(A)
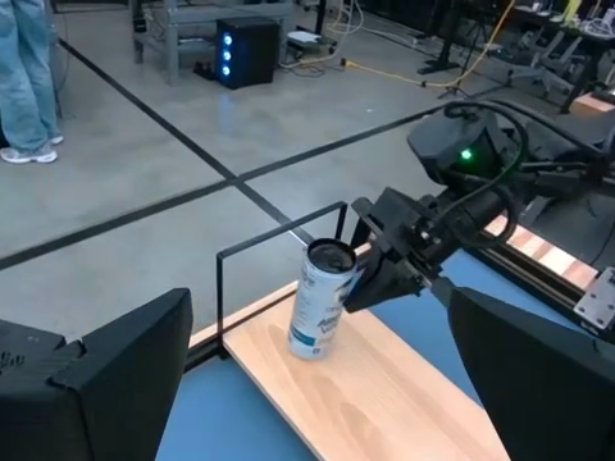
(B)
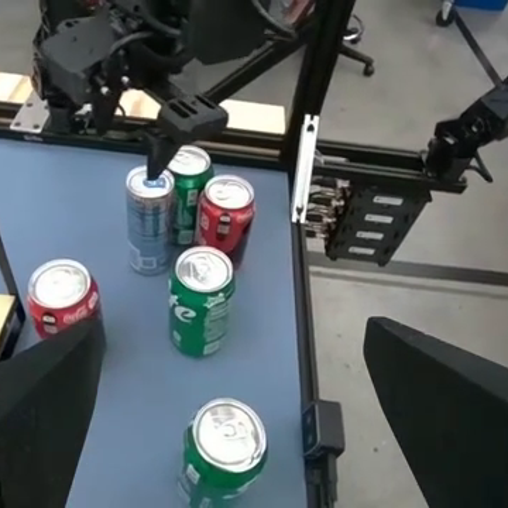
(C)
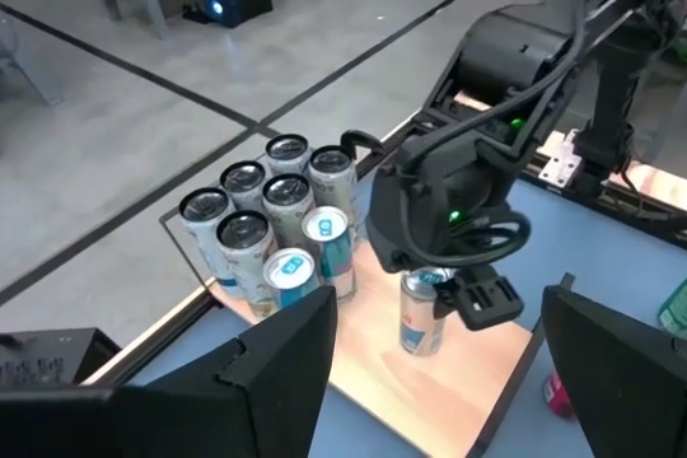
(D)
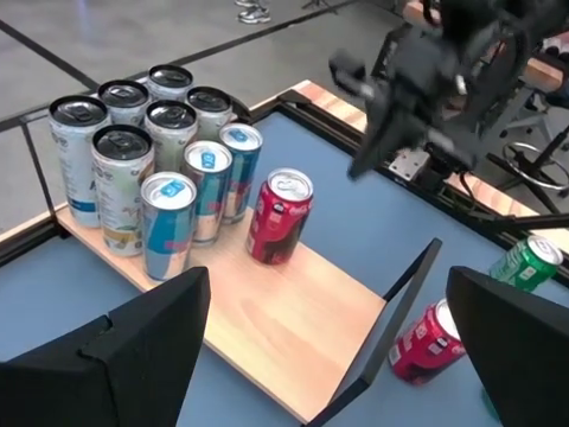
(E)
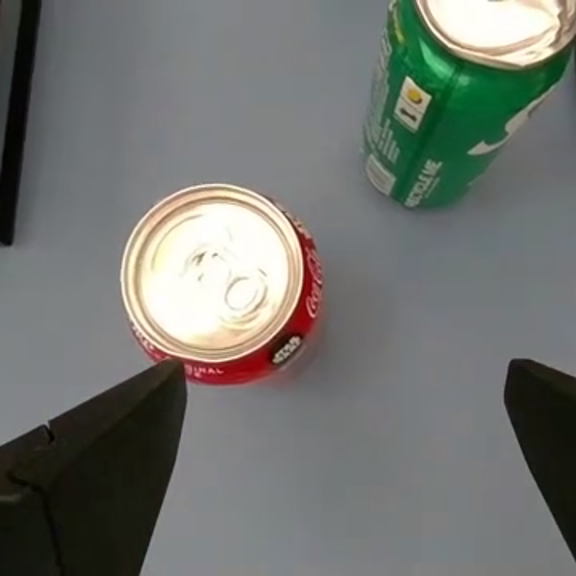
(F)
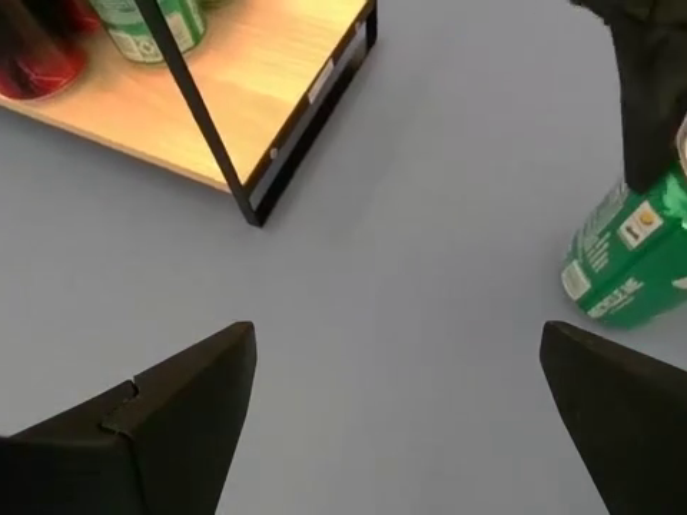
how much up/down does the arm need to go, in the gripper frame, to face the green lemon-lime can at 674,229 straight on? Shift 0.4 cm up to line up.
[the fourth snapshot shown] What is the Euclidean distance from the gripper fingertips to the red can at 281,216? Something like 34.0 cm.
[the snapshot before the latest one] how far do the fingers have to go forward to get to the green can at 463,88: Around 8.9 cm to go.
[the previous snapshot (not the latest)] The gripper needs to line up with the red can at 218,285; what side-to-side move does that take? About 3.3 cm left.
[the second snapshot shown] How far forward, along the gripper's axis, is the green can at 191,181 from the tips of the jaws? About 42.9 cm, forward only.
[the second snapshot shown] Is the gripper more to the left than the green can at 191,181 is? nope
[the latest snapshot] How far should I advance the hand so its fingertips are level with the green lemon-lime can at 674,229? Roughly 8.4 cm.
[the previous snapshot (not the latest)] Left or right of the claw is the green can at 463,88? Right, as far as I can tell.
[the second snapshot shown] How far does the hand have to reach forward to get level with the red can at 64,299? Close to 27.0 cm.
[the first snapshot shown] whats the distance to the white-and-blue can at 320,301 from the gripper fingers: It's 36.3 cm.
